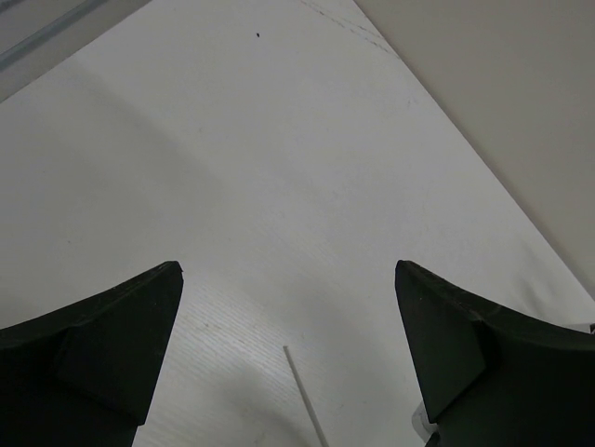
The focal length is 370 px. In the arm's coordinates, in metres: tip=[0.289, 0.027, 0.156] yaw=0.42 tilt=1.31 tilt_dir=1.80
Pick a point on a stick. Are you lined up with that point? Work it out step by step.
Stick: pixel (302, 391)
Spot straight below the gripper: (172, 310)
Gap right in the picture ~ 0.118 m
Gap up in the picture ~ -0.058 m
Picture right, in the arm's axes = (cos(yaw), sin(yaw)) = (cos(0.42), sin(0.42)) = (0.913, 0.408)
Picture up, in the arm's axes = (-sin(yaw), cos(yaw)) = (-0.408, 0.913)
Move = gap right * picture right + gap up * picture up = 0.118 * (0.913, 0.408) + (-0.058) * (-0.408, 0.913) = (0.131, -0.005) m
Target = tip + move = (0.289, 0.027) + (0.131, -0.005) = (0.420, 0.022) m
Distance to move = sqrt(0.131**2 + (-0.005)**2) = 0.131 m
Lined up (within 0.02 m)? 0.131 >= 0.02, so no
